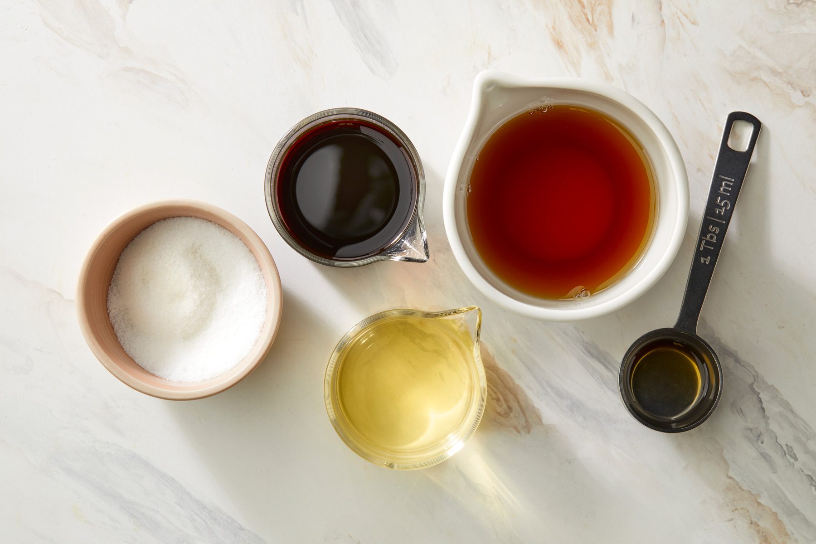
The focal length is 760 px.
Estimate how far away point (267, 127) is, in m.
0.315
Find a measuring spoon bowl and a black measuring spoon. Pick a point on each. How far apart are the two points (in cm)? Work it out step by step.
Measuring spoon bowl: at (665, 386), depth ≈ 31.7 cm
Black measuring spoon: at (677, 352), depth ≈ 31.7 cm
Gap across the image ≈ 1.5 cm
Depth gap = 31.7 - 31.7 = 0.0 cm
Straight-line distance = √(gap across the image² + depth gap²) = √(1.5² + 0.0²) = 1.5 cm
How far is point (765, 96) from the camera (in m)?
0.313
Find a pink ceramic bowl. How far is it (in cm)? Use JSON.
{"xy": [104, 274], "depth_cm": 29.6}
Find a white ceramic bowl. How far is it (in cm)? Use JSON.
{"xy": [587, 94], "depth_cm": 27.0}
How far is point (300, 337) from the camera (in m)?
0.319
